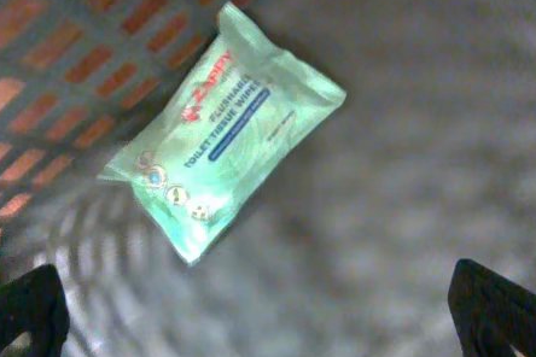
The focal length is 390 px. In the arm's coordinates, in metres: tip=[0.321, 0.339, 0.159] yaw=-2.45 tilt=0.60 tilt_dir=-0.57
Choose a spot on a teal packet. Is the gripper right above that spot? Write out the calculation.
Teal packet: at (254, 98)
Where the gripper would land: (303, 229)
Error right in the image ≈ -0.025 m
Error up in the image ≈ 0.072 m
Image right, in the arm's axes = (cos(yaw), sin(yaw)) = (cos(-2.45), sin(-2.45)) = (-0.770, -0.638)
Image up, in the arm's axes = (-sin(yaw), cos(yaw)) = (0.638, -0.770)
Move = error right × image right + error up × image up = -0.025 × (-0.770, -0.638) + 0.072 × (0.638, -0.770) = (0.065, -0.039) m
Target = tip + move = (0.321, 0.339) + (0.065, -0.039) = (0.386, 0.300) m
Distance to move = √(0.065² + (-0.039)²) = 0.076 m
Lined up (within 0.02 m)? 0.076 ≥ 0.02, so no
